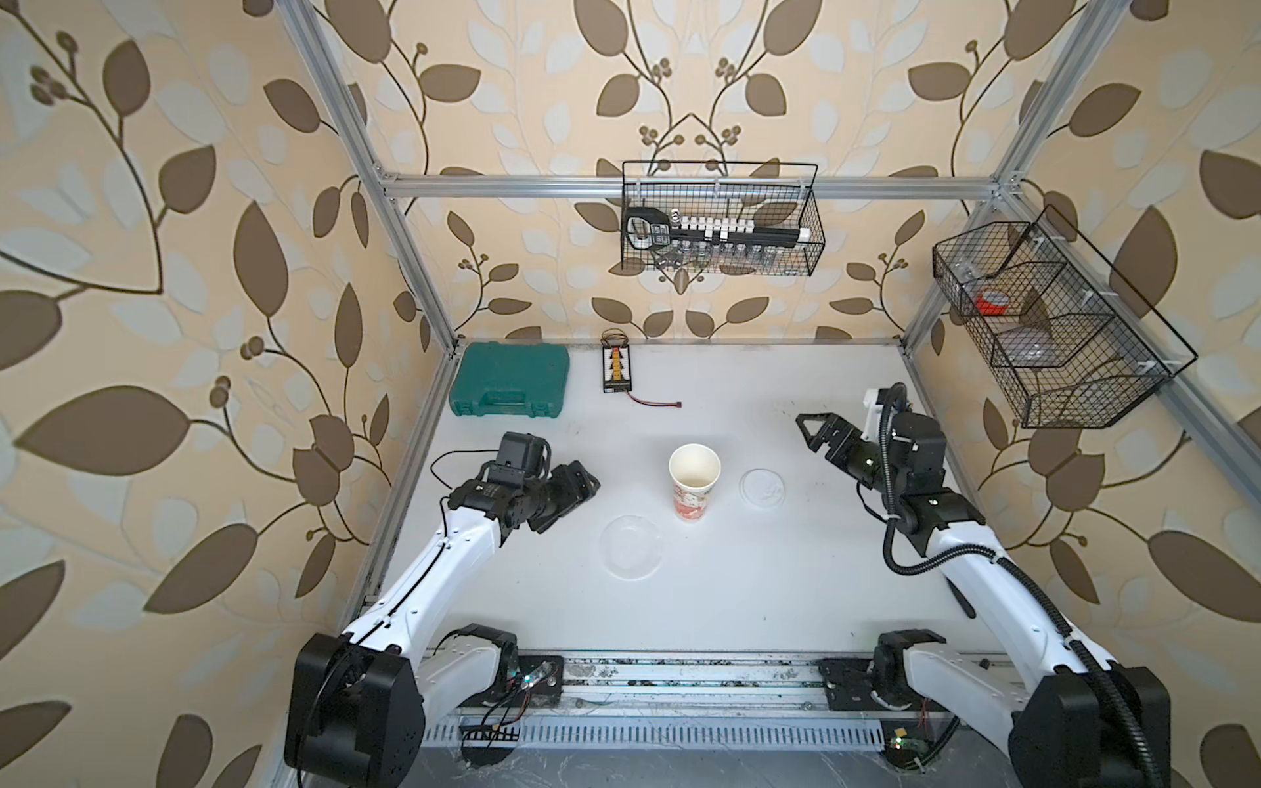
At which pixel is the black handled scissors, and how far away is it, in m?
(653, 216), 0.820 m
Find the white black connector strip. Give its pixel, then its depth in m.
(697, 226), 0.830 m
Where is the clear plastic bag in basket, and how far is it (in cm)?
(1023, 345), 81.0 cm
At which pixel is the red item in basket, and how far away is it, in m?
(987, 307), 0.831 m
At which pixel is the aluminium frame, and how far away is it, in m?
(1231, 435), 0.556 m
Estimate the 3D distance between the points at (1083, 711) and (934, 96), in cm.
89.5
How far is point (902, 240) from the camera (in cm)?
105.5
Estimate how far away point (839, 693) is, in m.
0.743
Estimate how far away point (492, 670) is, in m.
0.641
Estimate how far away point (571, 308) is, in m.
1.196
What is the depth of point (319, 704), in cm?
40.4
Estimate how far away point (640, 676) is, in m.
0.774
